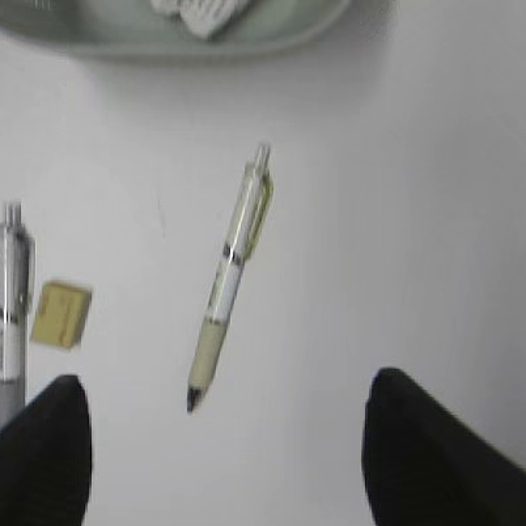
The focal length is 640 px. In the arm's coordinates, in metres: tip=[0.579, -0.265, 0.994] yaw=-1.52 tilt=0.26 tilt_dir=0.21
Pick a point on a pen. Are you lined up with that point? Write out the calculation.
Pen: pixel (255, 189)
Going straight down, the gripper lands at: (239, 271)
Offset right in the picture ≈ 0.007 m
Offset up in the picture ≈ 0.041 m
Picture right, in the arm's axes = (cos(yaw), sin(yaw)) = (cos(-1.52), sin(-1.52)) = (0.051, -0.999)
Picture up, in the arm's axes = (-sin(yaw), cos(yaw)) = (0.999, 0.051)
Move = offset right × picture right + offset up × picture up = 0.007 × (0.051, -0.999) + 0.041 × (0.999, 0.051) = (0.041, -0.005) m
Target = tip + move = (0.579, -0.265) + (0.041, -0.005) = (0.620, -0.270) m
Distance to move = √(0.041² + (-0.005)²) = 0.041 m
Lined up (within 0.02 m)? 0.041 ≥ 0.02, so no
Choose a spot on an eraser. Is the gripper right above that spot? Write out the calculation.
Eraser: pixel (64, 301)
Going straight down, the gripper lands at: (239, 271)
Offset right in the picture ≈ -0.088 m
Offset up in the picture ≈ -0.016 m
Picture right, in the arm's axes = (cos(yaw), sin(yaw)) = (cos(-1.52), sin(-1.52)) = (0.051, -0.999)
Picture up, in the arm's axes = (-sin(yaw), cos(yaw)) = (0.999, 0.051)
Move = offset right × picture right + offset up × picture up = -0.088 × (0.051, -0.999) + (-0.016) × (0.999, 0.051) = (-0.020, 0.087) m
Target = tip + move = (0.579, -0.265) + (-0.020, 0.087) = (0.559, -0.178) m
Distance to move = √((-0.020)² + 0.087²) = 0.089 m
Lined up (within 0.02 m)? 0.089 ≥ 0.02, so no
